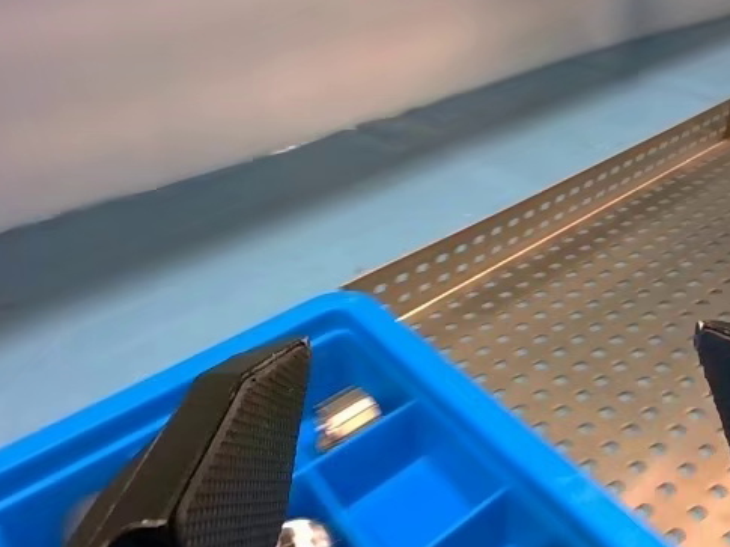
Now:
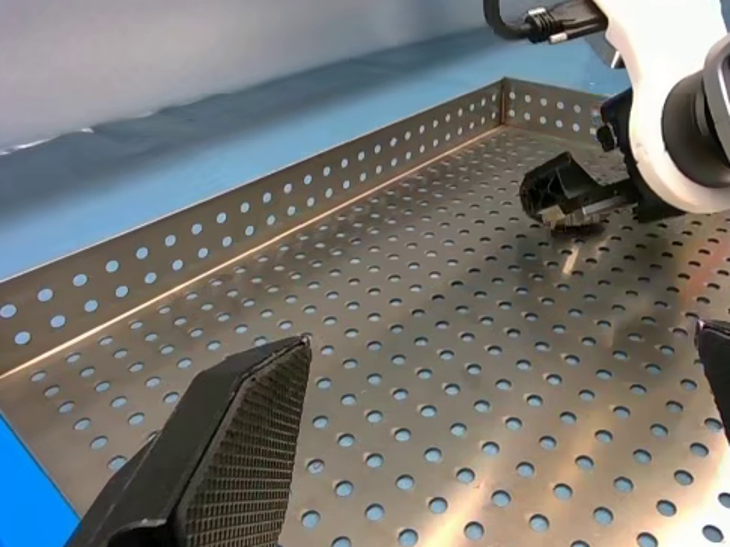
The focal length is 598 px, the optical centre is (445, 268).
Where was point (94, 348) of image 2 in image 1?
[430, 322]
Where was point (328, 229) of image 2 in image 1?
[589, 233]
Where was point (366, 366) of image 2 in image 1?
[654, 358]
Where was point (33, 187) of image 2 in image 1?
[330, 179]
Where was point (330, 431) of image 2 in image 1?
[638, 407]
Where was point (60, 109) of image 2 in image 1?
[336, 110]
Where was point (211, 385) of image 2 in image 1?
on the gripper
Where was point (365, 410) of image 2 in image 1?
[662, 393]
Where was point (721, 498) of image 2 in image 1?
out of view
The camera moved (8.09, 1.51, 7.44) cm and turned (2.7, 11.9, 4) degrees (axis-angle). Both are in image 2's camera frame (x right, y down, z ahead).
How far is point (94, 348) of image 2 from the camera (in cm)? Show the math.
Match in image 1: (430, 322)
Lens distortion: small
Without the rotation = (430, 322) rotated by (-2.7, -11.9, -4) degrees = (308, 358)
Parallax in x = 308 - 94 = 214 px
Pixels from centre = 308 - 445 = -137 px
Depth = (focal length * move right - pixels from centre * move ahead) / parallax = (598 * 8.09 - (-137) * 7.44) / 214 = (4837.82 - (-1019.28)) / 214 = 5857.1 / 214 = 27.4 cm
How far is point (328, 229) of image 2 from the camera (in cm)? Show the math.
Match in image 1: (589, 233)
Lens distortion: small
Without the rotation = (589, 233) rotated by (-2.7, -11.9, -4) degrees = (460, 256)
Parallax in x = 460 - 328 = 132 px
Pixels from centre = 460 - 445 = 15 px
Depth = (focal length * move right - pixels from centre * move ahead) / parallax = (598 * 8.09 - 15 * 7.44) / 132 = (4837.82 - 111.6) / 132 = 4726.22 / 132 = 35.8 cm
